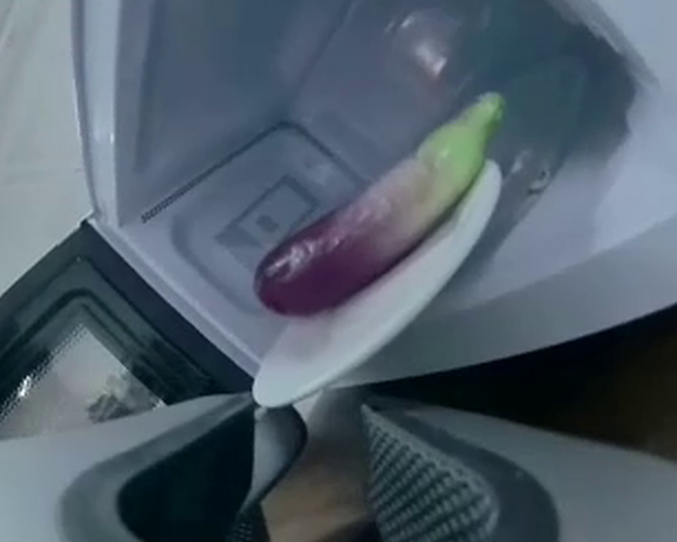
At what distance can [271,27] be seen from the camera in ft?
0.696

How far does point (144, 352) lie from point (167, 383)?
0.031 meters

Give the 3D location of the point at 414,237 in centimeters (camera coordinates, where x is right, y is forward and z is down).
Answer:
(3.2, 13.9, -1.4)

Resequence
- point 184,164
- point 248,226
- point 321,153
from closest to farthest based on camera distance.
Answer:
1. point 184,164
2. point 248,226
3. point 321,153

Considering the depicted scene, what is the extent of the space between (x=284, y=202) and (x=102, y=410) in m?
0.274

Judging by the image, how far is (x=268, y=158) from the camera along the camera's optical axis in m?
0.364

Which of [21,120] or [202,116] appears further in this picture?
[21,120]

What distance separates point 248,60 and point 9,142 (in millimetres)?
3608

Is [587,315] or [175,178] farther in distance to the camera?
[175,178]

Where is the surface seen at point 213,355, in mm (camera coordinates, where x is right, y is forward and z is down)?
(-101, 262, 71)

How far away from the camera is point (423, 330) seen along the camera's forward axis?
0.145 m

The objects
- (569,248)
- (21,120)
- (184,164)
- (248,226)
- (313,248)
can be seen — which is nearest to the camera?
(569,248)

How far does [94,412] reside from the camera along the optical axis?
0.722ft

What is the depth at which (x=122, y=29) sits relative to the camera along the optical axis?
0.098 meters

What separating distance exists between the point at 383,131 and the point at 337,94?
0.070m

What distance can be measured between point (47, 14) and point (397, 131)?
3.012 m

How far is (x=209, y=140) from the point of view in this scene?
0.867 ft

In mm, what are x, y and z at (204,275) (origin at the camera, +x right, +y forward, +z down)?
(-112, 267, 5)

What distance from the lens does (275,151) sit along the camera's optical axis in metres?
0.371

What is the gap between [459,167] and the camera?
0.127 metres

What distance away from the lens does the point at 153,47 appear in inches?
4.86

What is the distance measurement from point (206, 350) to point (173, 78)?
204 millimetres
